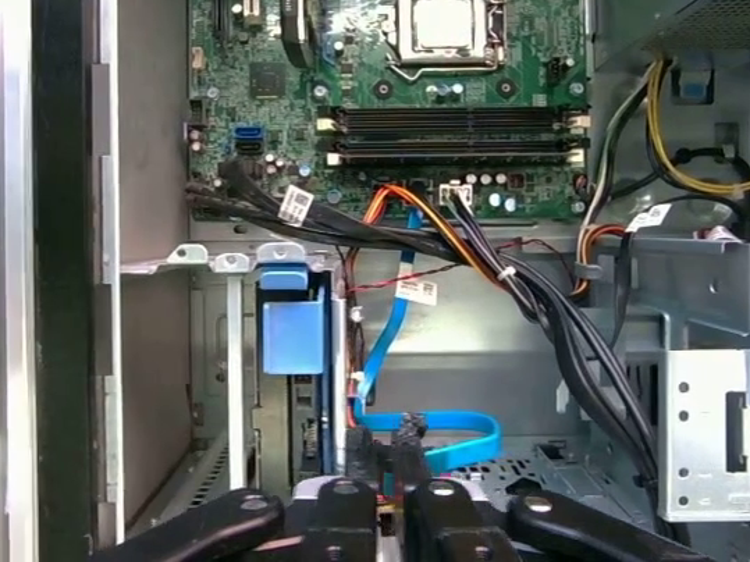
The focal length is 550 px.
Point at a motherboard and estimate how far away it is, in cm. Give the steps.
Location: (383, 36)
Endpoints: (189, 57), (585, 57)
Size in the image = 585 - 189 = 396 px
Actual size ≈ 24.2 cm
Distance from the camera = focal length × actual size / size in the image = 550 × 24.2 / 396 = 33.6 cm
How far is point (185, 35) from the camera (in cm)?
33.9
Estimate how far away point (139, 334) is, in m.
0.269
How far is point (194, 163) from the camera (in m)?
0.336
